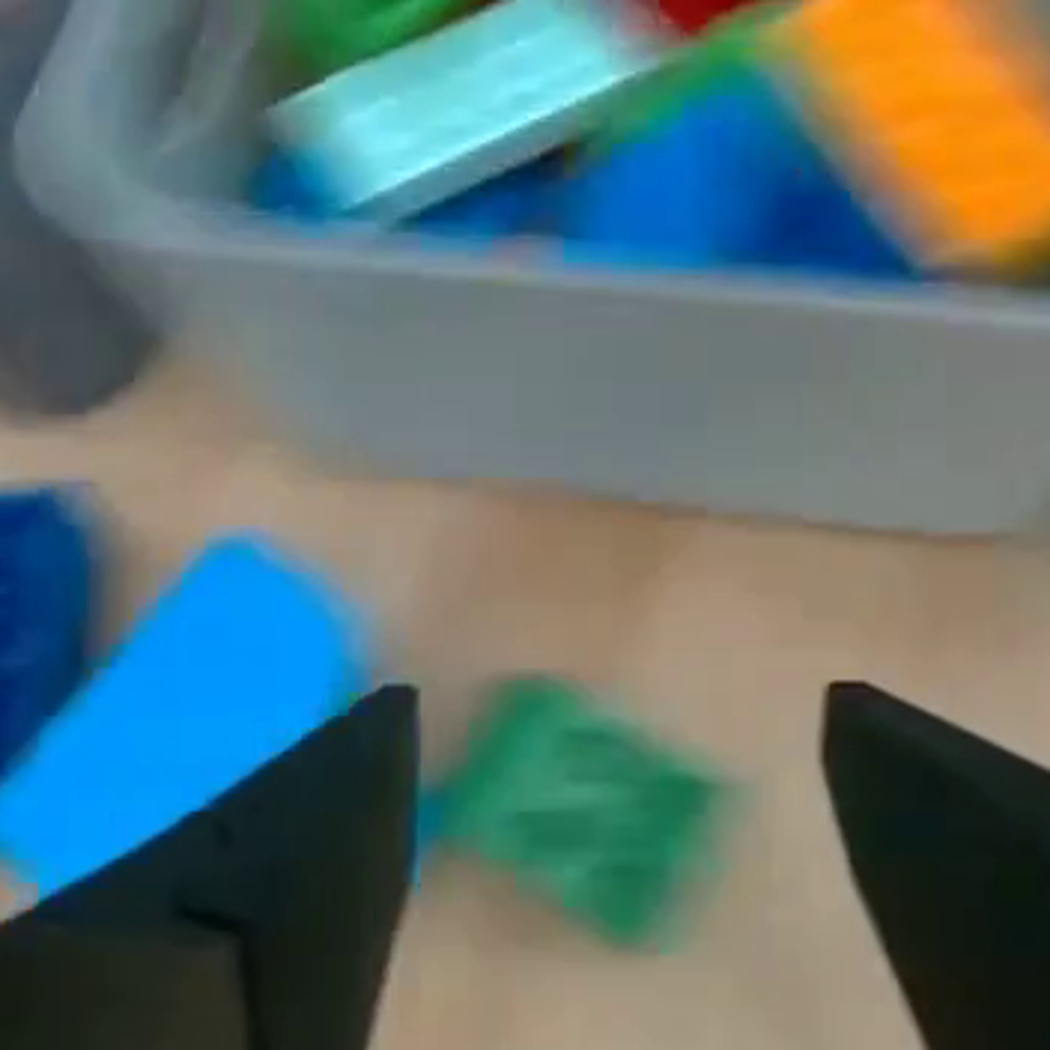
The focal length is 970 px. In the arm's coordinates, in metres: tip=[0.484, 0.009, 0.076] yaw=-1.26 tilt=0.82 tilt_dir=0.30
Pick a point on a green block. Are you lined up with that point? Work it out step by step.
Green block: pixel (586, 806)
Where the gripper would land if it went straight down: (580, 821)
Gap right in the image ≈ 0.002 m
Gap up in the image ≈ 0.003 m
Image right, in the arm's axes = (cos(yaw), sin(yaw)) = (cos(-1.26), sin(-1.26)) = (0.306, -0.952)
Image up, in the arm's axes = (-sin(yaw), cos(yaw)) = (0.952, 0.306)
Move = gap right * image right + gap up * image up = 0.002 * (0.306, -0.952) + 0.003 * (0.952, 0.306) = (0.003, -0.001) m
Goal = tip + move = (0.484, 0.009) + (0.003, -0.001) = (0.487, 0.008) m
Distance to move = sqrt(0.003^2 + (-0.001)^2) = 0.003 m
Lined up (within 0.02 m)? 0.003 < 0.02, so yes
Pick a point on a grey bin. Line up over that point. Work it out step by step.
Grey bin: pixel (824, 401)
Where the gripper would land if it went straight down: (580, 821)
Gap right in the image ≈ 0.038 m
Gap up in the image ≈ 0.057 m
Image right, in the arm's axes = (cos(yaw), sin(yaw)) = (cos(-1.26), sin(-1.26)) = (0.306, -0.952)
Image up, in the arm's axes = (-sin(yaw), cos(yaw)) = (0.952, 0.306)
Move = gap right * image right + gap up * image up = 0.038 * (0.306, -0.952) + 0.057 * (0.952, 0.306) = (0.066, -0.019) m
Goal = tip + move = (0.484, 0.009) + (0.066, -0.019) = (0.550, -0.010) m
Distance to move = sqrt(0.066^2 + (-0.019)^2) = 0.069 m
Lined up before the move (within 0.02 m)? 0.069 >= 0.02, so no
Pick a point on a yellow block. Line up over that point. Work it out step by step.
Yellow block: pixel (982, 147)
Where the gripper would land if it went straight down: (580, 821)
Gap right in the image ≈ 0.075 m
Gap up in the image ≈ 0.112 m
Image right, in the arm's axes = (cos(yaw), sin(yaw)) = (cos(-1.26), sin(-1.26)) = (0.306, -0.952)
Image up, in the arm's axes = (-sin(yaw), cos(yaw)) = (0.952, 0.306)
Move = gap right * image right + gap up * image up = 0.075 * (0.306, -0.952) + 0.112 * (0.952, 0.306) = (0.130, -0.037) m
Goal = tip + move = (0.484, 0.009) + (0.130, -0.037) = (0.614, -0.028) m
Distance to move = sqrt(0.130^2 + (-0.037)^2) = 0.135 m
Lined up before the move (within 0.02 m)? 0.135 >= 0.02, so no
